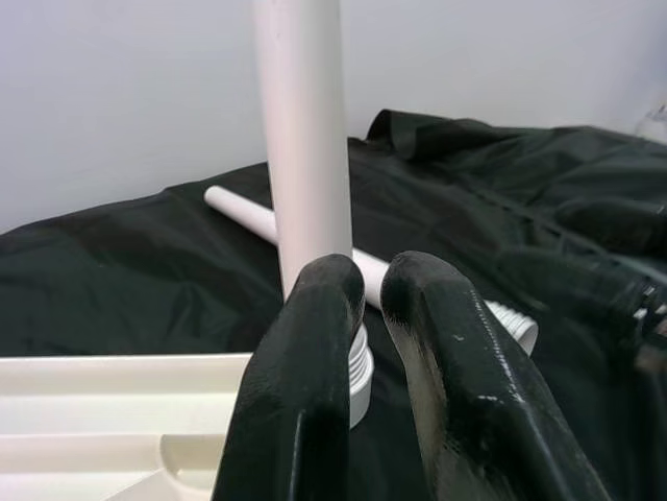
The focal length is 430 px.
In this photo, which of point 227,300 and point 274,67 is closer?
point 274,67

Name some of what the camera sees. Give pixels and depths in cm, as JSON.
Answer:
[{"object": "upright leg", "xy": [303, 135], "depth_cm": 18.1}]

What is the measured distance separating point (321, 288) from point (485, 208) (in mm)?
436

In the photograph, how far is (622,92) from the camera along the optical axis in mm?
857

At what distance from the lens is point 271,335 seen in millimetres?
69

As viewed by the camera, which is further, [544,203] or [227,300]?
[544,203]

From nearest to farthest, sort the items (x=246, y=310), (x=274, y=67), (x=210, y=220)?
1. (x=274, y=67)
2. (x=246, y=310)
3. (x=210, y=220)

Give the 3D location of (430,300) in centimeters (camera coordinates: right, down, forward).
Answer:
(1.6, 0.9, 7.2)

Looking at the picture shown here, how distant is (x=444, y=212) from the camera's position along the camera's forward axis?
0.47m

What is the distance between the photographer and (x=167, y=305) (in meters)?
0.35

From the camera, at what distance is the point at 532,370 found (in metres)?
0.06

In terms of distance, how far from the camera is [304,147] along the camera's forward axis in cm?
18.5

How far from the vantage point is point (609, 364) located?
0.30 metres

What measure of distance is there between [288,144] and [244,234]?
268 mm

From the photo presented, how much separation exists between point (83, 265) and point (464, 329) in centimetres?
41.5

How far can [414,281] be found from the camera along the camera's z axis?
81 mm

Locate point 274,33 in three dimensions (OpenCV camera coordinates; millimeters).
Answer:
(-24, -82, 160)

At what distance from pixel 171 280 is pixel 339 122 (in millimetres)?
253
